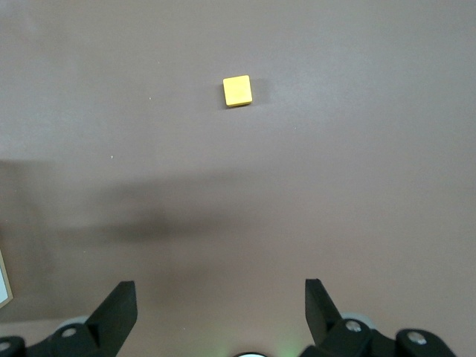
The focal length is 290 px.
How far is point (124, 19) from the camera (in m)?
0.579
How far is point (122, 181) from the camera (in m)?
0.640
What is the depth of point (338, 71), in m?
0.578
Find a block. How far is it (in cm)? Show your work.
Position in the image: (238, 91)
Opposite edges: (235, 77), (240, 106)
Apparent size = √((240 − 235)² + (106 − 77)²) = 29 px
Physical size ≈ 5.6 cm
Distance = focal length × physical size ÷ apparent size = 290 × 5.6 ÷ 29 = 56.0 cm
